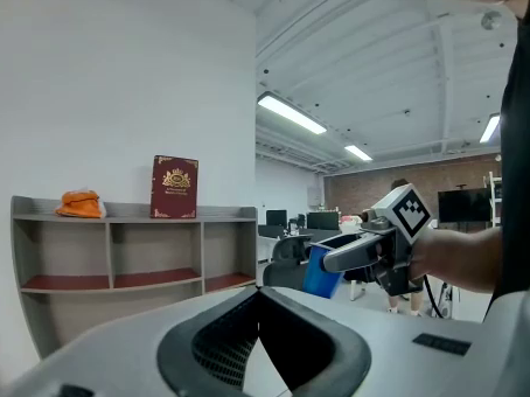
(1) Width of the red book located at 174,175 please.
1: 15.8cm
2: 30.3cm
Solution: 1
